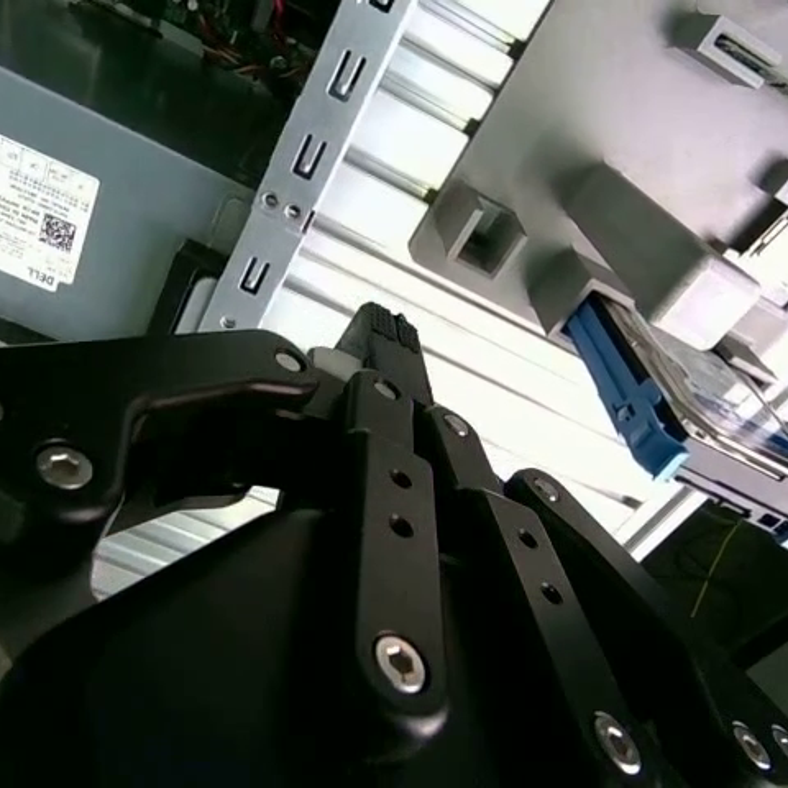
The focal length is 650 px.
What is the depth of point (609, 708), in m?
0.070
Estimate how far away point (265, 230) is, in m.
0.182
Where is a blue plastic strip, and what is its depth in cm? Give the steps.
Location: (631, 398)
Edge pixels: (604, 402), (649, 379)
Apparent span = √((649 − 604)² + (402 − 379)²) = 51 px
Actual span ≈ 2.1 cm
Distance from the camera = focal length × actual span / apparent span = 650 × 2.1 / 51 = 26.8 cm
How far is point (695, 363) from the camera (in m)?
0.308
